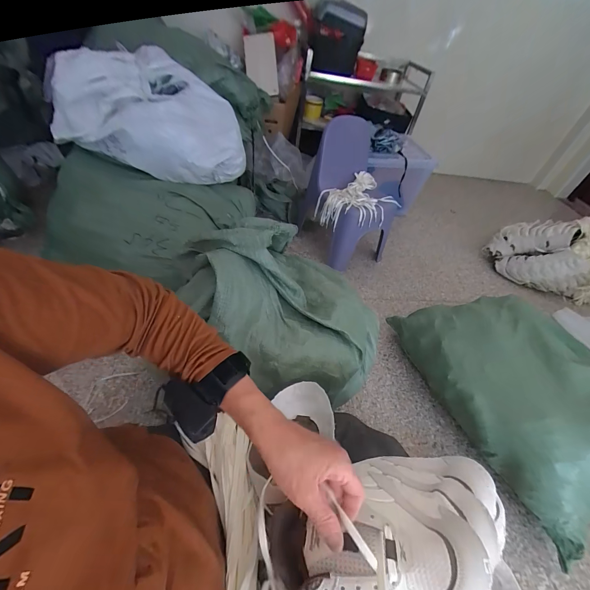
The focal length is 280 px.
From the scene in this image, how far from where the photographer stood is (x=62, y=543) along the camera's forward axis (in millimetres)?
206

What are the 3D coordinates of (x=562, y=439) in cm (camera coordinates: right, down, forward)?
(64.3, 34.8, 67.8)

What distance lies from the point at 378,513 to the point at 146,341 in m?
0.33

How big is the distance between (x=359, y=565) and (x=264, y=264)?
478 millimetres

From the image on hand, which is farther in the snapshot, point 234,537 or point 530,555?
point 530,555

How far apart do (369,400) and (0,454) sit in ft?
3.10

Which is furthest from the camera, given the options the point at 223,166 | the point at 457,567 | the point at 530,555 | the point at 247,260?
the point at 223,166

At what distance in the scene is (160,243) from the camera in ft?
3.03

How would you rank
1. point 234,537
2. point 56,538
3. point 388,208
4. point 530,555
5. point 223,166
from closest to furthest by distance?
point 56,538, point 234,537, point 530,555, point 223,166, point 388,208

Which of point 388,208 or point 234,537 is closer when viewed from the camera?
point 234,537

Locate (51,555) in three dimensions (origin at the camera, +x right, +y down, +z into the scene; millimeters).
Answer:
(-171, 182, 197)

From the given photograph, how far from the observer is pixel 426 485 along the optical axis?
1.160 ft

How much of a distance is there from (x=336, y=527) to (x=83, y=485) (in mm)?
227

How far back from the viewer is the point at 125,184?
0.96 metres

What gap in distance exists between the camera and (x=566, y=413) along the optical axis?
0.69m

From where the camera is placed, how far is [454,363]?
848 millimetres

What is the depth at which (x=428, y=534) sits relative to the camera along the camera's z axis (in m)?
0.29

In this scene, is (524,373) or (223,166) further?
(223,166)

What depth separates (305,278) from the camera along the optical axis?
75.0 cm

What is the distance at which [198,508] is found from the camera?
340 mm

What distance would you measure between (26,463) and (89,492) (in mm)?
61

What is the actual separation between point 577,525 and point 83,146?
175.6 cm

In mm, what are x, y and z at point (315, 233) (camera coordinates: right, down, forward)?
(110, -337, 1547)
